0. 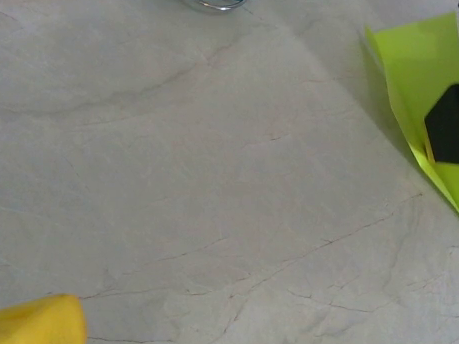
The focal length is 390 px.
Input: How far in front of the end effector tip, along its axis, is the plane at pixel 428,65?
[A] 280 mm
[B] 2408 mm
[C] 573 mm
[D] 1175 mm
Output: [A]
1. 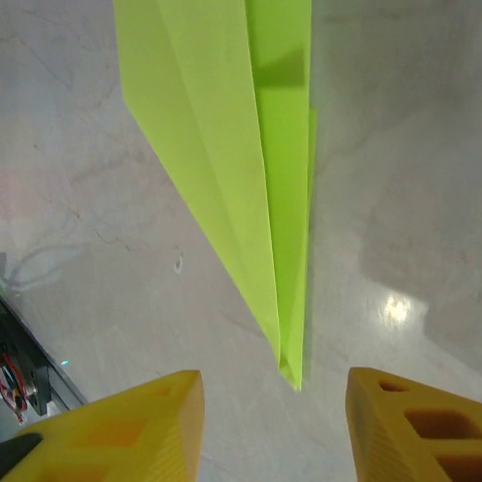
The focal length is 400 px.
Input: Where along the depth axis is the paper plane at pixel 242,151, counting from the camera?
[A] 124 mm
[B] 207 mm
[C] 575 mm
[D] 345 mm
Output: [A]
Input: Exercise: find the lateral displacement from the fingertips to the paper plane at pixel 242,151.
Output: Left: 10 mm.
